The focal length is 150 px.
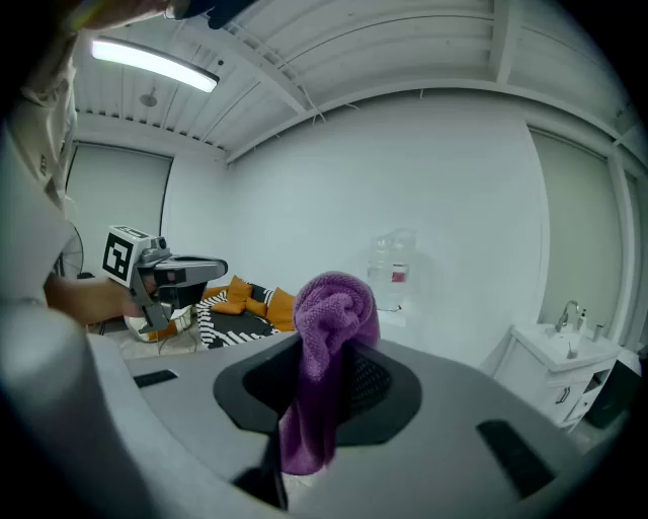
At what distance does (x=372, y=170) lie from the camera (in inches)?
47.69

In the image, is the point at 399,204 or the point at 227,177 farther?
the point at 227,177

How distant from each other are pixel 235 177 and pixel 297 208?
1.681m

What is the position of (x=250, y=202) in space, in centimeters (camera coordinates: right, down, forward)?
(-109.6, -81.1, 203.8)

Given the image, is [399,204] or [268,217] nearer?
[399,204]

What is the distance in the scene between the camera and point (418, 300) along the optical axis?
1050 millimetres

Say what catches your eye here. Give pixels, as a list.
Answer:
- bunched purple cloth (327, 355)

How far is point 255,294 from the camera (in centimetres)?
186.5

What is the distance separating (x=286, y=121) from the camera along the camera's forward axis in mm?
1494

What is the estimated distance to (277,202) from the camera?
69.28 inches

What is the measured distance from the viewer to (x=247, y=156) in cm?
214.6

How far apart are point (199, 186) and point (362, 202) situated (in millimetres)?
2565

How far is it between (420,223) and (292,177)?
4.721ft

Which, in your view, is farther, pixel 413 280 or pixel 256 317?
pixel 256 317

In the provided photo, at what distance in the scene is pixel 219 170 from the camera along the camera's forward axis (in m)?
2.185

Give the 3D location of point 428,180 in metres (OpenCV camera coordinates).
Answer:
(0.808, -0.601, 0.993)

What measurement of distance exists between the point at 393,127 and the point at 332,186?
2.668ft

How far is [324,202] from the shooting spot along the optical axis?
1.447 metres
